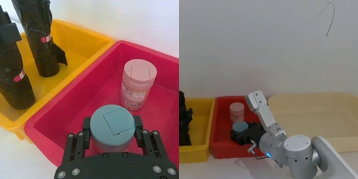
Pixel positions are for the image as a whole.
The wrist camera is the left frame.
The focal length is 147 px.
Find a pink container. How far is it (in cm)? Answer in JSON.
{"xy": [137, 84], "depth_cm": 21.3}
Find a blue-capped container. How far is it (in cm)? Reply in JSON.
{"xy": [111, 119], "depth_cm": 15.7}
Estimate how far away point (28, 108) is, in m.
0.264
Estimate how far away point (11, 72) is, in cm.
20.4
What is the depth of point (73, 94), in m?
0.218
